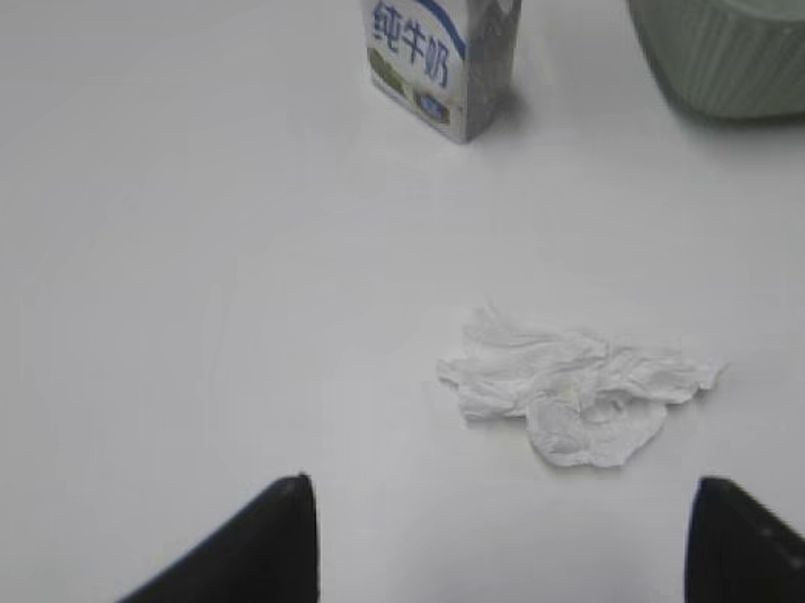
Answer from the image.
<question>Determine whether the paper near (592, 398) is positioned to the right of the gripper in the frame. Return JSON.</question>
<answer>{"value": true}</answer>
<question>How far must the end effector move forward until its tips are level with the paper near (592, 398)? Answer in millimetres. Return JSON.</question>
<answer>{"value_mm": 195}</answer>
